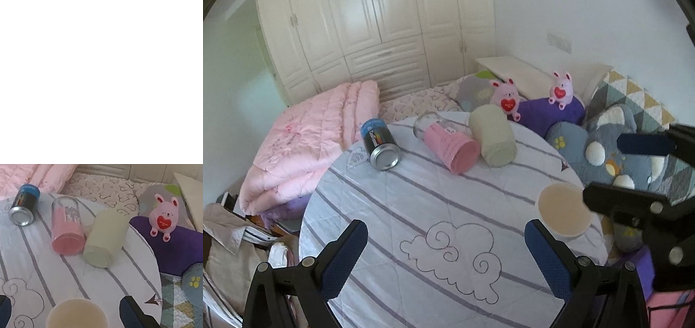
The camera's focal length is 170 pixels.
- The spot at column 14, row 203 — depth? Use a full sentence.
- The spot at column 14, row 203 has a depth from the camera of 37.2 centimeters.
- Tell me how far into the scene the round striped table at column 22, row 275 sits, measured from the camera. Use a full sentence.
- The estimated depth of the round striped table at column 22, row 275 from the camera is 30.9 centimeters.
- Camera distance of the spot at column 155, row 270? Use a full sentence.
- From where the picture was taken, the spot at column 155, row 270 is about 36.6 centimeters away.
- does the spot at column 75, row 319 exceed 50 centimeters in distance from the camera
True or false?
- false
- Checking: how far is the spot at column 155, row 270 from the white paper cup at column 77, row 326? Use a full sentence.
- The distance of the spot at column 155, row 270 from the white paper cup at column 77, row 326 is about 23.8 centimeters.
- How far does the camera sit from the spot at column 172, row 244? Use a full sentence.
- The spot at column 172, row 244 is at a depth of 65.7 centimeters.
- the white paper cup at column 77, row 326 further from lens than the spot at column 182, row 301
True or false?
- false
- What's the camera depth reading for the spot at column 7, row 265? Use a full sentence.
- The camera sees the spot at column 7, row 265 at a depth of 31.7 centimeters.
